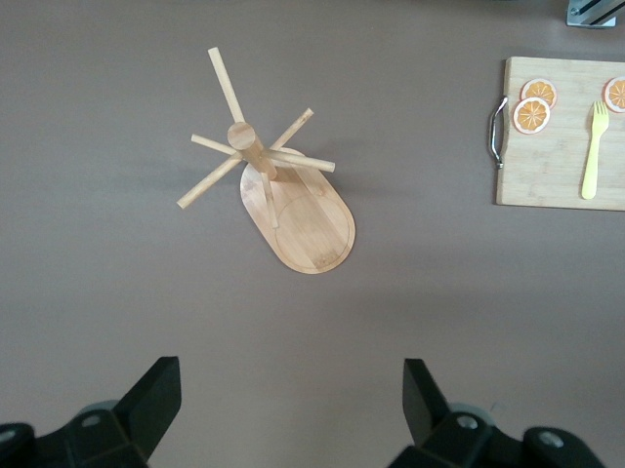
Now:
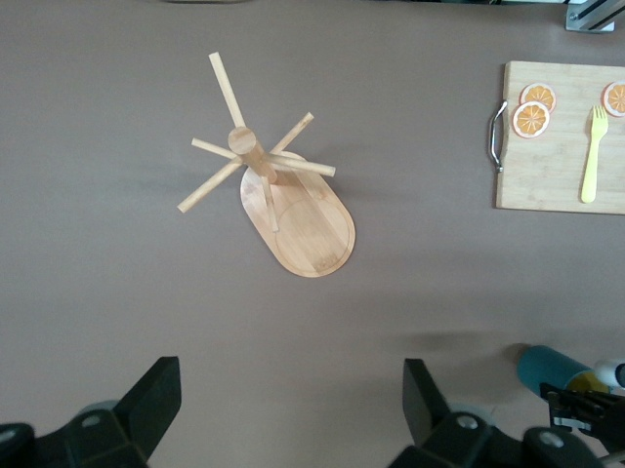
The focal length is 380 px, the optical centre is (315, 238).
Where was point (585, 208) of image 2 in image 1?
[586, 204]
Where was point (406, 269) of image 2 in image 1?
[406, 266]
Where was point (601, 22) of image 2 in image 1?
[602, 17]
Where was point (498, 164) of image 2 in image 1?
[498, 160]
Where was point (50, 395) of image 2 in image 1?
[50, 391]
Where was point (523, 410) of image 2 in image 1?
[524, 410]
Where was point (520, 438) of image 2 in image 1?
on the gripper
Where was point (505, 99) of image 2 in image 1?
[505, 95]
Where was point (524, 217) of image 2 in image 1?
[525, 214]
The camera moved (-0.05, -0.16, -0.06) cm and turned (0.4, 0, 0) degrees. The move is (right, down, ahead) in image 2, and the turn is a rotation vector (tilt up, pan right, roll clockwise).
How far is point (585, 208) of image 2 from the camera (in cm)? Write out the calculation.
In image 1: (586, 204)
Lens distortion: small
With the camera's turn undone = (586, 204) rotated by (-0.4, 0, 0) degrees = (586, 207)
Disparity in x = 586 − 585 = 1 px, too small to triangulate
Depth ≈ 62.4 cm
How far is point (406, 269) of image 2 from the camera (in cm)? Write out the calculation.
In image 1: (406, 266)
Lens distortion: small
With the camera's turn undone = (406, 266) rotated by (-0.4, 0, 0) degrees = (406, 269)
Disparity in x = 406 − 406 = 0 px, too small to triangulate
Depth ≈ 63.3 cm
